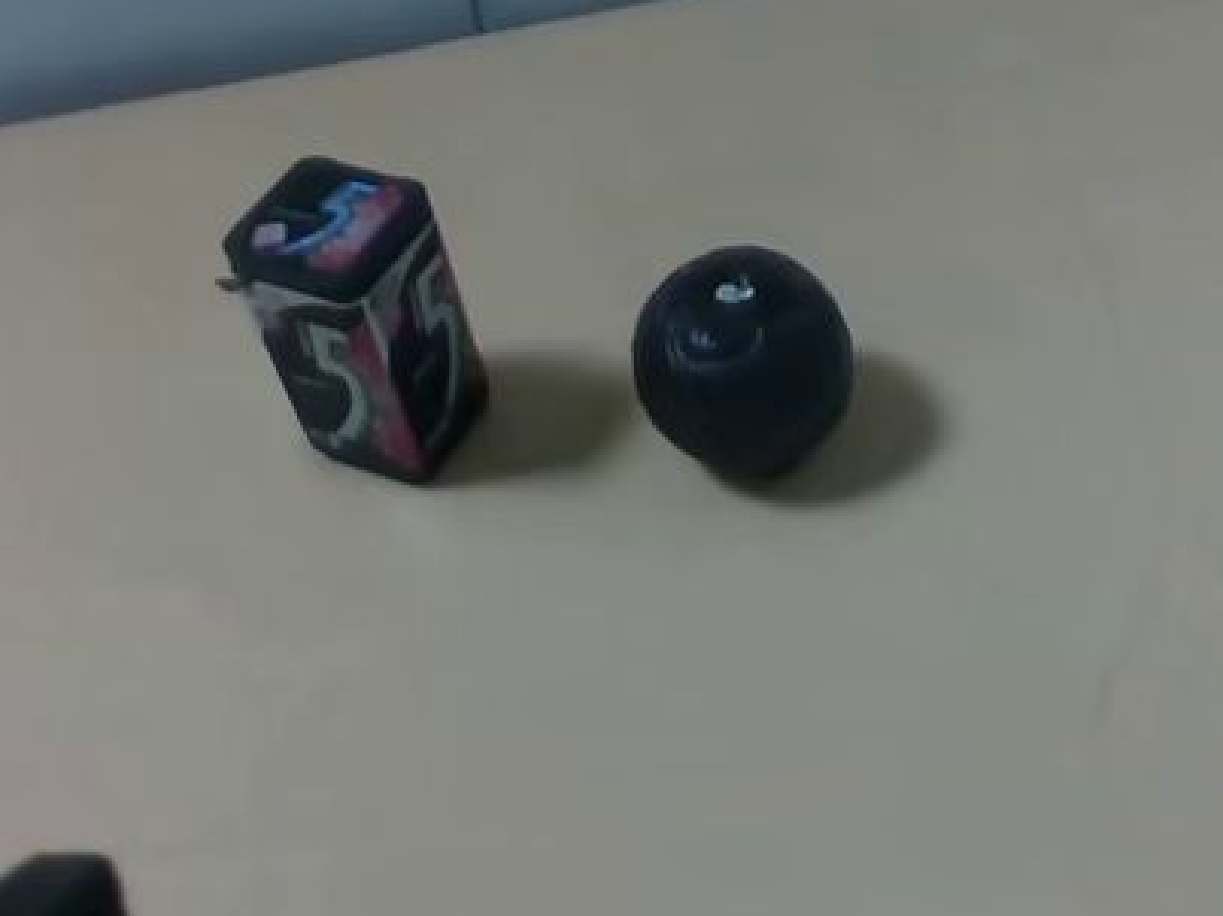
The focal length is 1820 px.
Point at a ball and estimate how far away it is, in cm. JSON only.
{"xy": [748, 362], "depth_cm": 46.6}
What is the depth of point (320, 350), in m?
0.47
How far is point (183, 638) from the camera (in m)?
0.48
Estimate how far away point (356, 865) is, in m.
0.43
